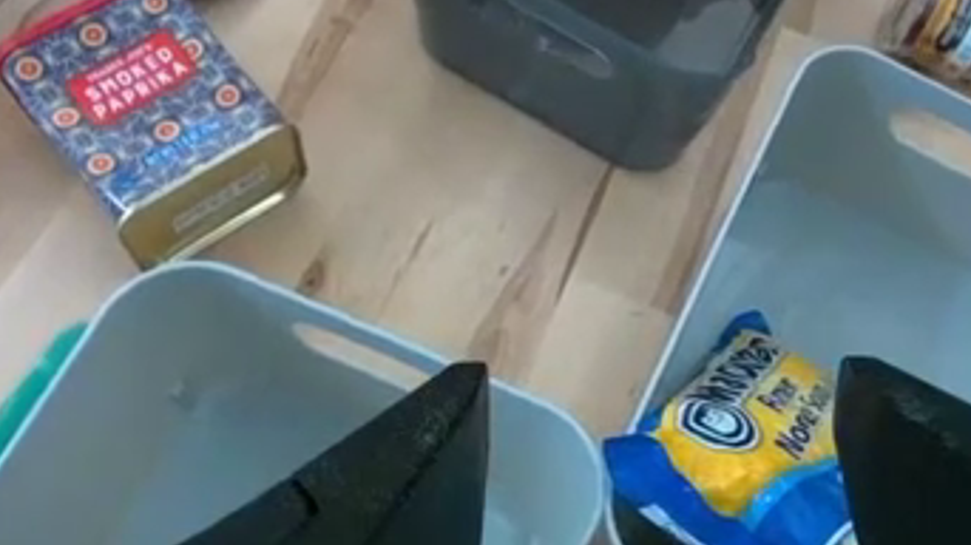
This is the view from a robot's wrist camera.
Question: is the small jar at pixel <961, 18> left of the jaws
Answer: No.

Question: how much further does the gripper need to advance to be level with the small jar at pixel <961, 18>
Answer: Approximately 30 centimetres.

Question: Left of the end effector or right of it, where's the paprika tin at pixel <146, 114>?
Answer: Left.

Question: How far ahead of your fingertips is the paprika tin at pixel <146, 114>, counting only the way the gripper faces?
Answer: Approximately 20 centimetres.

